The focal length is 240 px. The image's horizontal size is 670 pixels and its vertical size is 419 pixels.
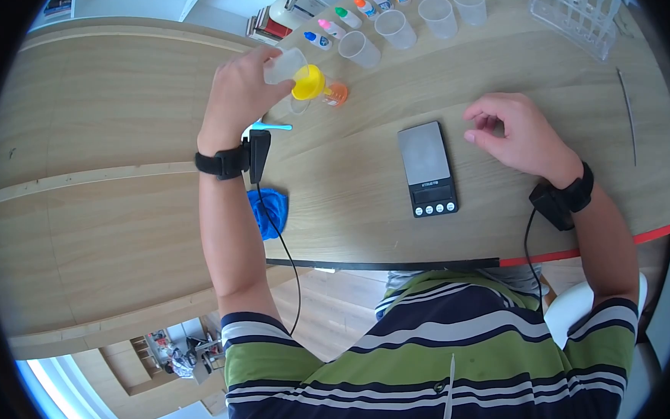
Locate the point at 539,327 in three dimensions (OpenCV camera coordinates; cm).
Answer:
(27.1, 15.8, 18.9)

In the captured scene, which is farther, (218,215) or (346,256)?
(346,256)

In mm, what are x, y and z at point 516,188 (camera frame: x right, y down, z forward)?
(249, -29, 250)

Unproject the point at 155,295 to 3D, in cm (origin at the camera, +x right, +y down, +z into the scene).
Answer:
(-55.2, 26.3, 52.5)

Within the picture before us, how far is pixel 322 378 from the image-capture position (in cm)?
22.5

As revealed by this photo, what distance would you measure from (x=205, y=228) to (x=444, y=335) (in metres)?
0.331

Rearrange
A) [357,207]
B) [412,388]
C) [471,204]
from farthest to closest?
1. [357,207]
2. [471,204]
3. [412,388]

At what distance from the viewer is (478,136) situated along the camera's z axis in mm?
235

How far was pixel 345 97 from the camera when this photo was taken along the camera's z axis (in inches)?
15.93

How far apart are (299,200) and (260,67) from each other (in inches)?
12.26

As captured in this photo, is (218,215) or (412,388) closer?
(412,388)

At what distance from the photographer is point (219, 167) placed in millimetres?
242

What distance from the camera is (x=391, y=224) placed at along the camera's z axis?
1.268ft

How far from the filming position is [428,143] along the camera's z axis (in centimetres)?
31.6

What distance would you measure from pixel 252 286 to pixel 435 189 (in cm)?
30.2

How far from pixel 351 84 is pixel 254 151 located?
240 mm

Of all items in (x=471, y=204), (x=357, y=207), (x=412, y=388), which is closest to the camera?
(x=412, y=388)

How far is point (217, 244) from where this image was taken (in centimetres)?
27.9

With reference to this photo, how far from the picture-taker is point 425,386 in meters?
0.171

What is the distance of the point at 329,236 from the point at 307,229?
0.061m

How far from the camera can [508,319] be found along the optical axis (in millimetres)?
203

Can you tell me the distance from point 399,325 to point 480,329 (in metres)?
0.117

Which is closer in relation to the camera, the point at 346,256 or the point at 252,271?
the point at 252,271
